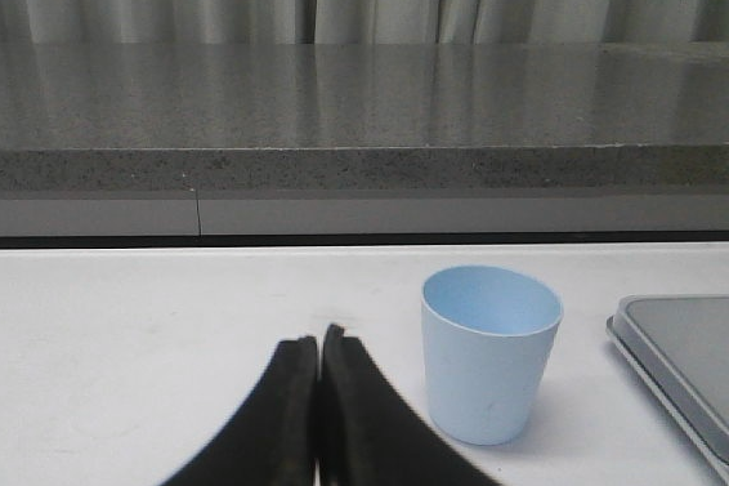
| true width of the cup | 0.067 meters. |
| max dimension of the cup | 0.104 meters. |
